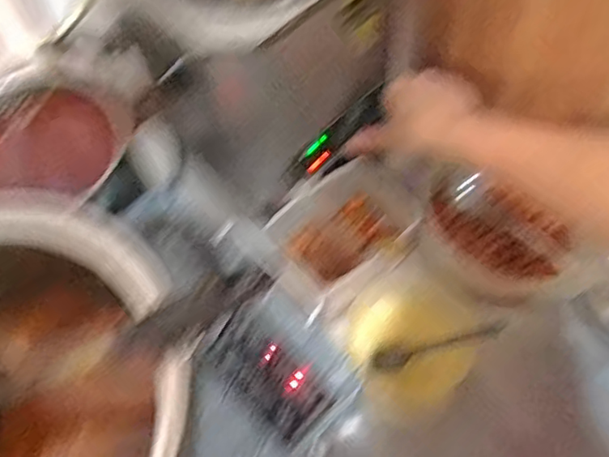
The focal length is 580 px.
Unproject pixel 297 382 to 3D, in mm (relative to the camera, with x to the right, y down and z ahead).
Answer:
(-6, 130, 495)

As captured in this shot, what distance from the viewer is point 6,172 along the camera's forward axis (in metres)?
0.675

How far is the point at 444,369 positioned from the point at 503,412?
6.4 centimetres

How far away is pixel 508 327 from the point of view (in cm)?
52.6

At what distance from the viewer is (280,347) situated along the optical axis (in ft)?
1.647

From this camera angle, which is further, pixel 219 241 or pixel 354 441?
pixel 219 241

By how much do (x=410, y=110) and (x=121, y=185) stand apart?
33.3cm

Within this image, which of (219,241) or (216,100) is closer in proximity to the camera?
(219,241)

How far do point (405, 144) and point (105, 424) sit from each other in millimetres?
355

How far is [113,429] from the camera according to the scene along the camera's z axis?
449 millimetres

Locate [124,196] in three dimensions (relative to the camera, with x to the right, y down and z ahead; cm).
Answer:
(-20.6, -3.7, 66.9)

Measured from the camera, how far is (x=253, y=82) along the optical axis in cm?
62.6

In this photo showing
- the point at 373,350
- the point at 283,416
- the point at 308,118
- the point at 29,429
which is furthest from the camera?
the point at 308,118

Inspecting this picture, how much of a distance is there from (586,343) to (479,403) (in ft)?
0.378

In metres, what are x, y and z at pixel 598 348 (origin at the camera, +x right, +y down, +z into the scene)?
(0.273, 0.111, 0.537)

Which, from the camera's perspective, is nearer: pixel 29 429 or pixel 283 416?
pixel 29 429

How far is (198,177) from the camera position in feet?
2.192

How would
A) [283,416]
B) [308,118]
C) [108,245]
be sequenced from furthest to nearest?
1. [308,118]
2. [283,416]
3. [108,245]

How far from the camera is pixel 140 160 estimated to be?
67.3 centimetres

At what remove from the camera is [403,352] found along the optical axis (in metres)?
0.538

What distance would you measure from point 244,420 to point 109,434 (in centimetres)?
10.6

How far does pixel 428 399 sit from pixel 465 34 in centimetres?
32.6

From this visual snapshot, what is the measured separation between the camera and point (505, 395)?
1.742 feet
